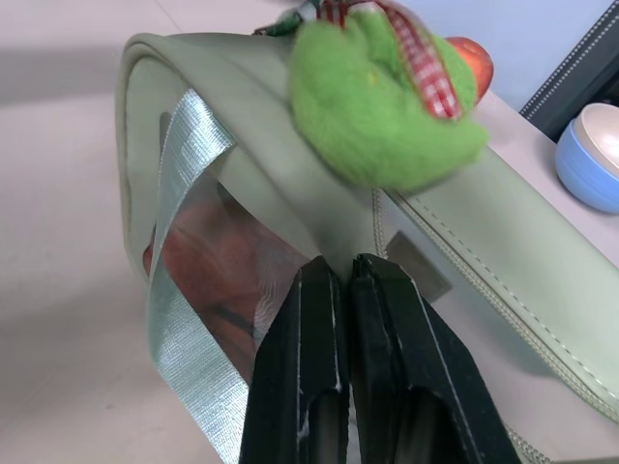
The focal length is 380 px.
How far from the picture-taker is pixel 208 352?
141 millimetres

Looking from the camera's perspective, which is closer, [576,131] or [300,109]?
[300,109]

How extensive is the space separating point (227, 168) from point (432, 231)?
61 mm

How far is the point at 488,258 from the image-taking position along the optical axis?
4.35 inches

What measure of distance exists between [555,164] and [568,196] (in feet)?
0.137

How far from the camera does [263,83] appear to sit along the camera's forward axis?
0.107 m

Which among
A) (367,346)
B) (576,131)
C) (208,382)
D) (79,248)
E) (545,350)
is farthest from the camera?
(576,131)

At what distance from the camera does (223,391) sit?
0.138 metres

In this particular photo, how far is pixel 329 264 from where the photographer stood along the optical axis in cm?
9.1

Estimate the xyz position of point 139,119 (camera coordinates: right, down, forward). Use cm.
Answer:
(-6.0, -4.1, 13.9)

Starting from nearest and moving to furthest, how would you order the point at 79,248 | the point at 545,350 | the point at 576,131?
the point at 545,350, the point at 79,248, the point at 576,131

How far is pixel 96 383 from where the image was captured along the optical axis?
0.182 m

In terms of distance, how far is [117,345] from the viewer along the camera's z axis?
0.194 meters

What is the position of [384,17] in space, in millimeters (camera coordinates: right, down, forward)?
(22, -60, 106)

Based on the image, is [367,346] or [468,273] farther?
[468,273]

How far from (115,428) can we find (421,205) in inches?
6.63

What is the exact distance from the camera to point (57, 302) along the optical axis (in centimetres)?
19.8

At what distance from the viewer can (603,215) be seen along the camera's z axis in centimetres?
43.0

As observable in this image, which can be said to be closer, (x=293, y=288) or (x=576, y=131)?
(x=293, y=288)

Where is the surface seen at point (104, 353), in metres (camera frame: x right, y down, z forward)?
(-0.100, 0.062, 0.191)

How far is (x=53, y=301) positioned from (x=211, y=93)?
0.162 metres

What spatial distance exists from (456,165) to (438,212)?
0.049ft

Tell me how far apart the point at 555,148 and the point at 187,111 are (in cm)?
53.3
